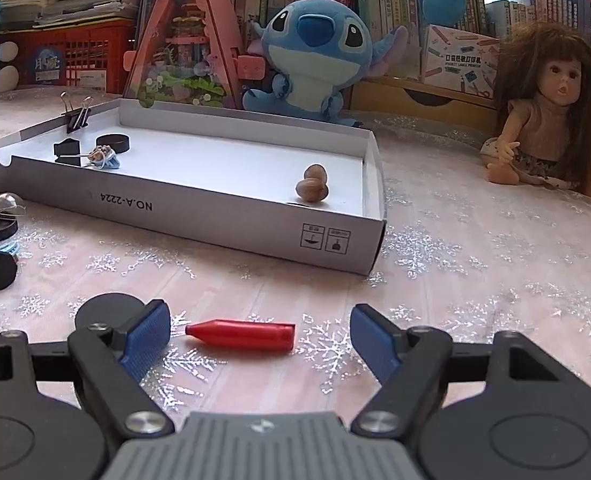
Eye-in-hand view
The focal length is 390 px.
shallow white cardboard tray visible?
yep

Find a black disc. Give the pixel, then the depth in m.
(104, 307), 0.158 m

